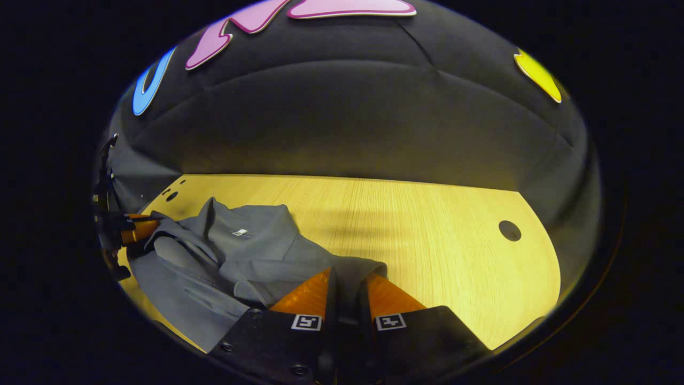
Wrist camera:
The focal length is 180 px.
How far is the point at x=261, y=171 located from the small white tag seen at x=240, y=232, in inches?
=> ~7.3 inches.
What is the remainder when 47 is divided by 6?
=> The remainder is 5.
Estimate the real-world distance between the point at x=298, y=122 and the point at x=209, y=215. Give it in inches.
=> ~9.5 inches.
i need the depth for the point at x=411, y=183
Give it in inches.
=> ~12.2 inches.
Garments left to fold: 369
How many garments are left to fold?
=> There are 369 garments left to fold.
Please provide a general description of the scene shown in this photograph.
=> A crumpled dark grey garment lies on a light wood-grain tabletop, with orange-tipped gripper fingers reaching over it from the bottom of the view. A black fabric backdrop bearing colourful shapes in pink, blue and yellow stands behind the table. The wide-angle view is surrounded by a dark border.
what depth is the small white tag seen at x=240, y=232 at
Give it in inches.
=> ~8.9 inches.
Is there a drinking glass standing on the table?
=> No, there is not.
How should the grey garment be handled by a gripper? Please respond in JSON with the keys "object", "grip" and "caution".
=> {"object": "grey garment", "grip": "pinch a raised fold or an edge of the fabric gently", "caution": "lift slowly so that the cloth does not snag or slip"}
